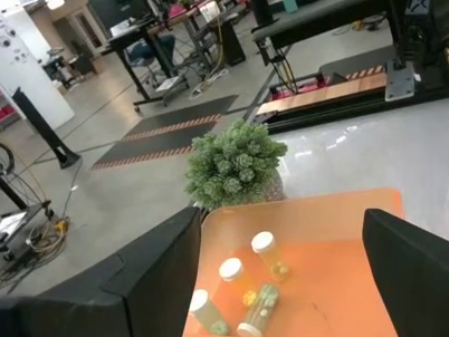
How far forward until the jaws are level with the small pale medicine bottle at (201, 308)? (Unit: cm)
20.4cm
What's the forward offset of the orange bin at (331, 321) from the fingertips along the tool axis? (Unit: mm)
188mm
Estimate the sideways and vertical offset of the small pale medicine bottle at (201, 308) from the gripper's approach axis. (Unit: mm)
left by 62mm; down by 218mm
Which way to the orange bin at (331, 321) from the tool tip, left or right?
right
